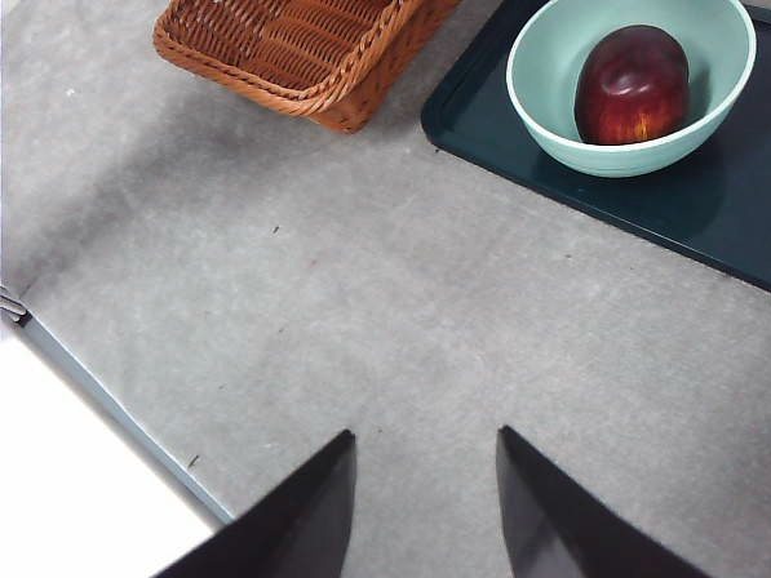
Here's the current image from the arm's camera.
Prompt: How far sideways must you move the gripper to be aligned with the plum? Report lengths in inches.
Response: right by 4.1in

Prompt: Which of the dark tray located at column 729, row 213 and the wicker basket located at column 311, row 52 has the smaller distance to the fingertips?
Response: the dark tray

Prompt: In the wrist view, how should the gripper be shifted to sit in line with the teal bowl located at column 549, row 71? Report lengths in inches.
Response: right by 2.9in, up by 3.1in

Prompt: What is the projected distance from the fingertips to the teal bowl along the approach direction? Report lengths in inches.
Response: 10.5in

